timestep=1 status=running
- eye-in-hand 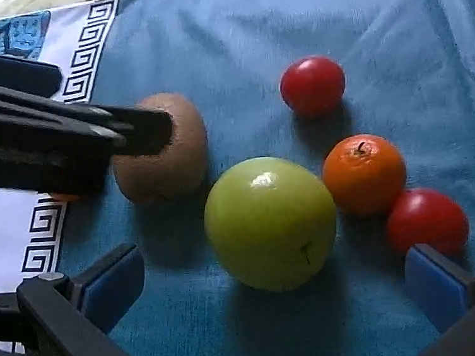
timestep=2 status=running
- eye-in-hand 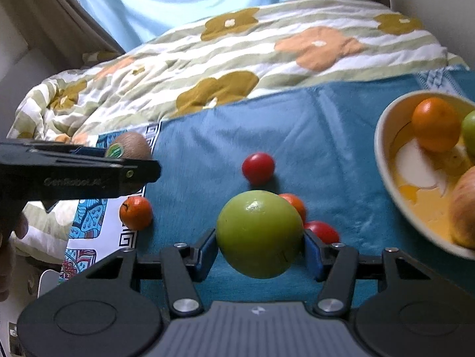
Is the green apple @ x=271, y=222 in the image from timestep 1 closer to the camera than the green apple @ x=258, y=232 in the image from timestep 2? no
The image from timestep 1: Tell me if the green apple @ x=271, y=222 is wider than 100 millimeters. no
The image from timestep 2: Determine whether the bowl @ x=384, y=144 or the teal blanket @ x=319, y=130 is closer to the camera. the bowl
